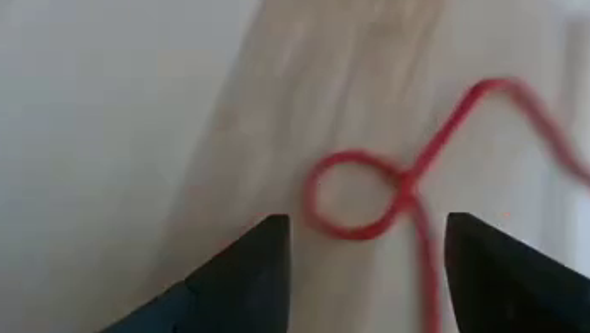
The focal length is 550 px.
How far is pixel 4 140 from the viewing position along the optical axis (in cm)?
10.1

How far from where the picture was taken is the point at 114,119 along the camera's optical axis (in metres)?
0.109

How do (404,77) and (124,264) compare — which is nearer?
(124,264)

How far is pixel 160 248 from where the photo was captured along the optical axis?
0.354 ft

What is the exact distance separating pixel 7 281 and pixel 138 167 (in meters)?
0.029

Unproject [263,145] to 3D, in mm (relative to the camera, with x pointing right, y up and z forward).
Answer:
(-7, 5, 120)

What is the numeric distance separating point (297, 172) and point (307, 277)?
0.023 metres

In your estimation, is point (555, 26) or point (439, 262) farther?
point (555, 26)

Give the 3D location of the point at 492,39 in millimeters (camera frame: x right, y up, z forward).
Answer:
(57, 36, 154)

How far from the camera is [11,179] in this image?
3.95 inches

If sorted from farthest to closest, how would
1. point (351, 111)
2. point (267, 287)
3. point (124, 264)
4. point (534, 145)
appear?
point (534, 145)
point (351, 111)
point (124, 264)
point (267, 287)

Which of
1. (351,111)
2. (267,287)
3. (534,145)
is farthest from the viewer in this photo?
(534,145)

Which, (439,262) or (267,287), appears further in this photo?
(439,262)

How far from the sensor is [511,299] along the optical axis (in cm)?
7.8

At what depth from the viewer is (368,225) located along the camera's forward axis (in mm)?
126

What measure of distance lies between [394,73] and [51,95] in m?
0.079

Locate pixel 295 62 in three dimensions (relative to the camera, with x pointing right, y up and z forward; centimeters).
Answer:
(0.0, 2.4, 12.8)

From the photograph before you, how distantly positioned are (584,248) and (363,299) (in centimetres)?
7.3

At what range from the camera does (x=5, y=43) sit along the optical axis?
0.343 feet

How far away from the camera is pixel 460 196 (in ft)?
0.453

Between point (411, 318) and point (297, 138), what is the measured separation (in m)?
0.049

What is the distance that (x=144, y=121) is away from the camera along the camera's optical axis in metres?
0.111

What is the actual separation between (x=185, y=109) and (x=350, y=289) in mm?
52
